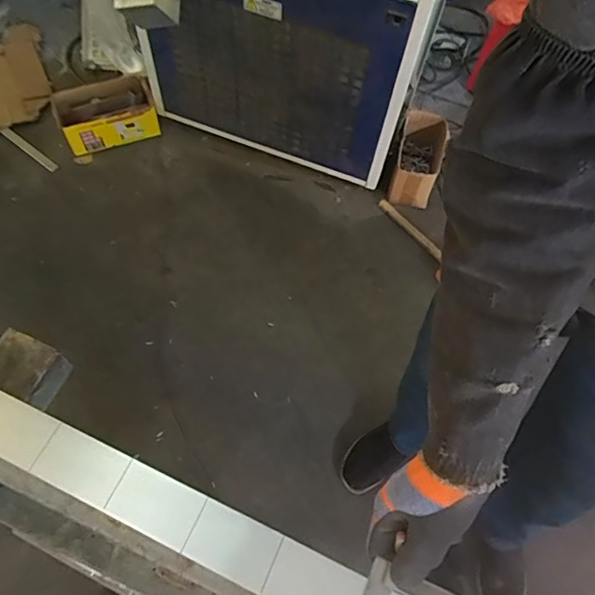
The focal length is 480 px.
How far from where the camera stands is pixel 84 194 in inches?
56.08

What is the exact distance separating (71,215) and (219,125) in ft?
1.70

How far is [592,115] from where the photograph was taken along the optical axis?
27.9 centimetres

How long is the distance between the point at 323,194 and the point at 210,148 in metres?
0.40

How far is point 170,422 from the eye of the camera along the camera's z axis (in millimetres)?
1165

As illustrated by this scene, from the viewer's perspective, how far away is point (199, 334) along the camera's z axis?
1.28 metres

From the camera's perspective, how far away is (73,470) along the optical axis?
1.434 feet

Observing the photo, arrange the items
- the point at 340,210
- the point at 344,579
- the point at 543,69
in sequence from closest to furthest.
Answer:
the point at 543,69, the point at 344,579, the point at 340,210

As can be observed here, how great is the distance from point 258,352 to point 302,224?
0.41m

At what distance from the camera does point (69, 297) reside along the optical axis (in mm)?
1277

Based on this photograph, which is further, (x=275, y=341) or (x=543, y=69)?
(x=275, y=341)

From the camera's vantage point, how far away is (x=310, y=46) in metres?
1.09

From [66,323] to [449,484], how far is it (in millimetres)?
1128

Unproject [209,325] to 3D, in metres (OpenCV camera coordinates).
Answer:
(-0.238, 0.075, 1.294)

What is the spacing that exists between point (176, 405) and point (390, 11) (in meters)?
1.01

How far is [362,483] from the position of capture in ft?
3.60

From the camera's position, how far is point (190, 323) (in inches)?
50.90

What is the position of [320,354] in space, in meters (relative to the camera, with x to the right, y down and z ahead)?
(0.062, 0.150, 1.270)

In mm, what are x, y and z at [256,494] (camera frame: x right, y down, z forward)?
(-94, 450, 1092)

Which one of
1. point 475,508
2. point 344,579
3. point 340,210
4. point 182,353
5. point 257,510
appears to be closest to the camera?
point 475,508

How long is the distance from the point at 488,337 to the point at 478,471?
10.4 cm

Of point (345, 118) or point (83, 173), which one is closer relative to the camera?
point (345, 118)

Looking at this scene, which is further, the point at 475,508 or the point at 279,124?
the point at 279,124
